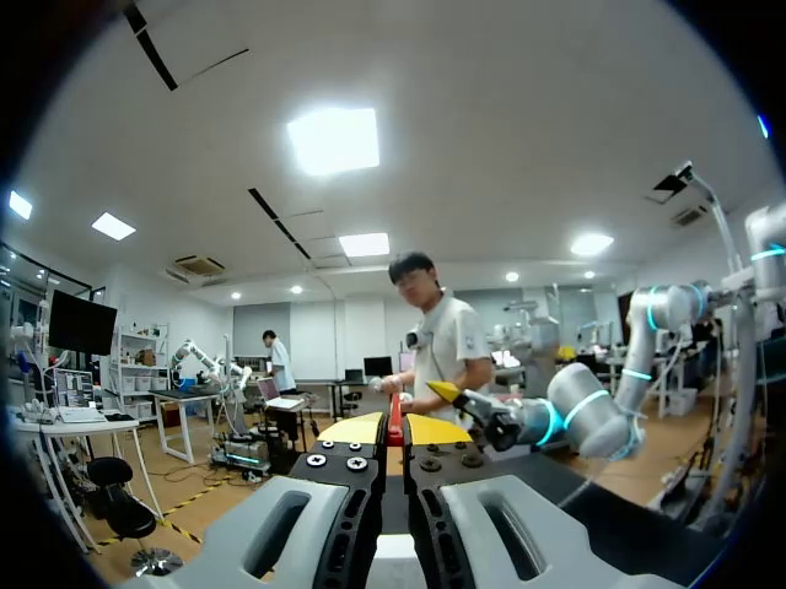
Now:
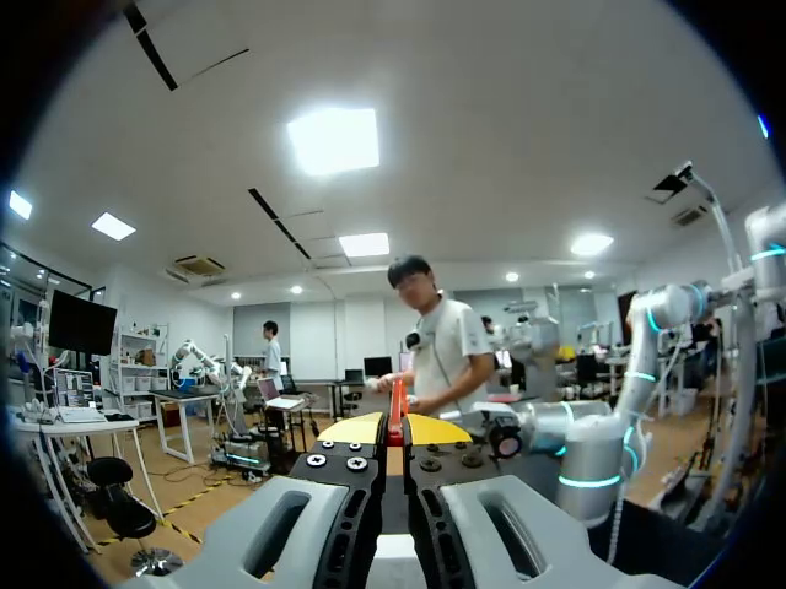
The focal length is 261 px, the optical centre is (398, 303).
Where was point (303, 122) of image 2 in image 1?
[303, 122]
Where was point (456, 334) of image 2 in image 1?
[452, 336]
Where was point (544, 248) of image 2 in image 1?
[544, 248]
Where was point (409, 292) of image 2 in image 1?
[410, 290]
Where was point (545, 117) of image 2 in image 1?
[545, 117]
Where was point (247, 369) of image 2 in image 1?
[247, 369]
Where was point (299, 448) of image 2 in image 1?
[299, 448]
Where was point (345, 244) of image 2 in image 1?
[345, 244]
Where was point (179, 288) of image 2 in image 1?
[179, 288]
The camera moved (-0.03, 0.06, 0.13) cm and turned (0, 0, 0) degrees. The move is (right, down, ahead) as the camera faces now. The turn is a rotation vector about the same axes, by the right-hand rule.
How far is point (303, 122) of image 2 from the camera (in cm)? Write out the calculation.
Same point in image 1: (303, 122)
Lens distortion: too large to triangulate
Depth: about 127.0 cm
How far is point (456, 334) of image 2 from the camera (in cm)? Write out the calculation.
Same point in image 1: (452, 336)
Lens distortion: small
Without the rotation = (452, 336) rotated by (0, 0, 0) degrees = (452, 336)
Shift in x = 452 - 456 = -4 px, too small to triangulate
Depth: about 100.4 cm
